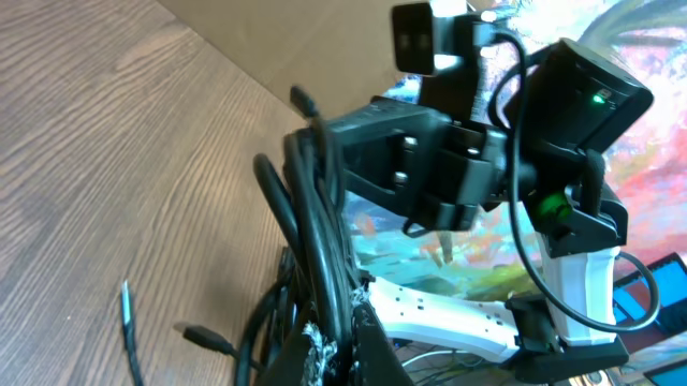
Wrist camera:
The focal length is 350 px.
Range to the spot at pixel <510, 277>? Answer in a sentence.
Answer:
I'd estimate 133.8 centimetres.
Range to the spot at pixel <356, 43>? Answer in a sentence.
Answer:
I'd estimate 75.4 centimetres.
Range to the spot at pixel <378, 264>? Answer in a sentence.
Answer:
I'd estimate 133.4 centimetres.
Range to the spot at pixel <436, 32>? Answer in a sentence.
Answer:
I'd estimate 19.7 centimetres.
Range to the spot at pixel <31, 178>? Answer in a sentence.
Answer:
I'd estimate 38.4 centimetres.
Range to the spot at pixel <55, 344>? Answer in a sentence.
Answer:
I'd estimate 32.8 centimetres.
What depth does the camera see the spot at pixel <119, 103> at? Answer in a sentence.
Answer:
I'd estimate 51.7 centimetres.
